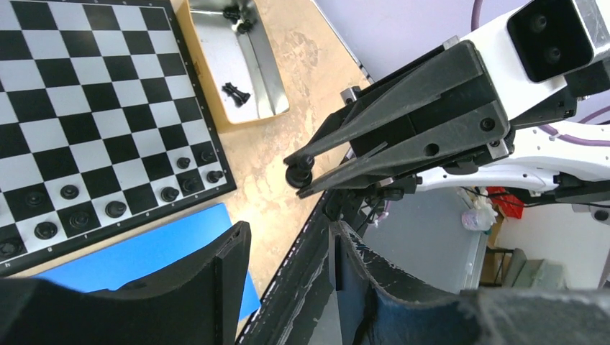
### in the picture how much farther away the surface at (301, 74) is than the surface at (369, 116)
Round it. Write numbers in words.
forty centimetres

### I'd like the distance from the camera to the surface at (134, 260). Round it. Write numbers in words.
thirty-six centimetres

### Note to self: check how much farther the surface at (389, 47) is from the camera than the surface at (201, 140). Round it. Write numbers in words.
twenty-six centimetres

### Depth to the surface at (133, 310), please. Round it. Write numbers in words.
five centimetres

